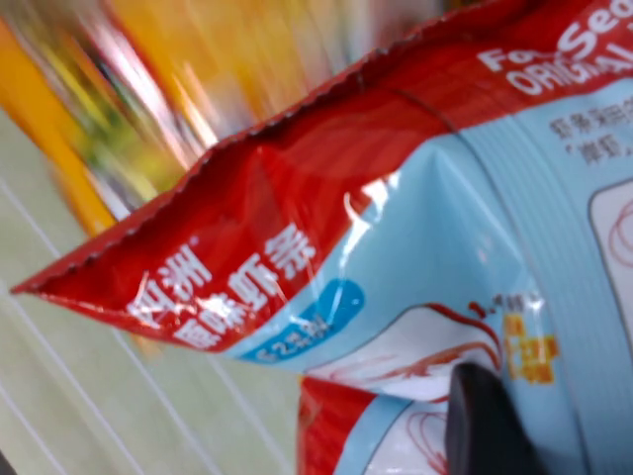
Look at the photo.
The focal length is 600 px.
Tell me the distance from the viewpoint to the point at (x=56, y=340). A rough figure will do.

38 centimeters

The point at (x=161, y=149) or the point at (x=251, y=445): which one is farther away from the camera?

The point at (x=251, y=445)

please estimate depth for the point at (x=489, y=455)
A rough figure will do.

8 centimeters

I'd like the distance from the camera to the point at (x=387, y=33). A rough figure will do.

27 centimeters

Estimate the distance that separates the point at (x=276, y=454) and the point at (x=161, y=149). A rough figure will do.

20 centimeters

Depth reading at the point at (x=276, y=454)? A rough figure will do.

38 centimeters

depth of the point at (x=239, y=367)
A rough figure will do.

38 centimeters

